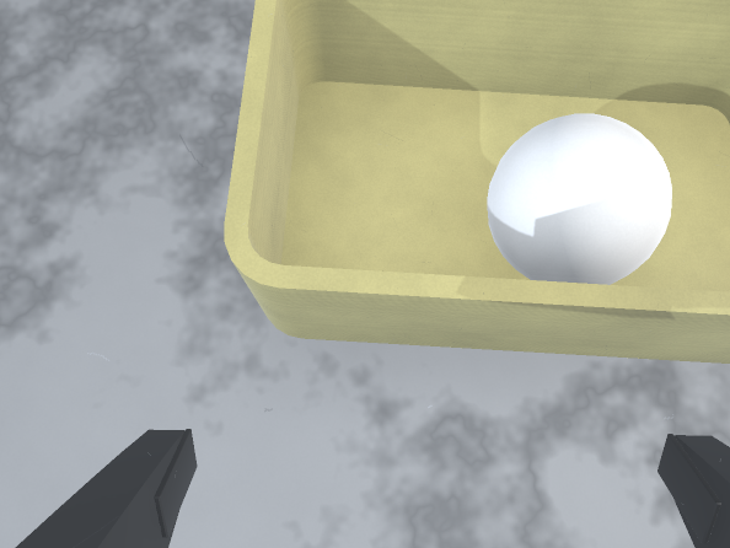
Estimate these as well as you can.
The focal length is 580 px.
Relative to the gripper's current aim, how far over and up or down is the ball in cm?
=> 5.7 cm right, 1.9 cm up
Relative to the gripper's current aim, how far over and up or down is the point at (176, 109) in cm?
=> 10.5 cm left, 3.5 cm up
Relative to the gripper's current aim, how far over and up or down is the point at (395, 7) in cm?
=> 0.3 cm left, 7.8 cm up
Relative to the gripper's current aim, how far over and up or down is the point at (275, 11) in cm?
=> 4.6 cm left, 7.6 cm up
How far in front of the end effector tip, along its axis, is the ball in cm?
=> 10.0 cm
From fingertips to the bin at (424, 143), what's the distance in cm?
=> 18.7 cm
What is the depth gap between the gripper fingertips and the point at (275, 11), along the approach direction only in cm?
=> 14.0 cm
